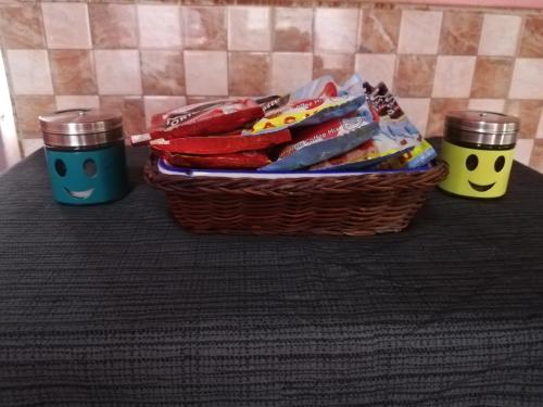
**Question:** If you measured the silver screw-top lid at column 81, row 127 with a tape, what would you get along its longest side (centimeters)?
**Answer:** 7.7 centimeters.

**Question:** will need to grip the yellow smiley face container at column 478, row 153, how wide is it
Measure in centimeters.
**Answer:** 7.3 centimeters.

**Question:** Give the true size of the snack bag at column 221, row 143 along its longest axis. Measure in centimeters.
**Answer:** 12.1 centimeters.

**Question:** Would a 3 centimeters slot accommodate the blue smiley face container at column 85, row 155 widthwise? True or false?
**Answer:** False.

**Question:** Please estimate the real-world length of the wicker basket, taking its longest visible dimension. Measure in centimeters.
**Answer:** 24.7 centimeters.

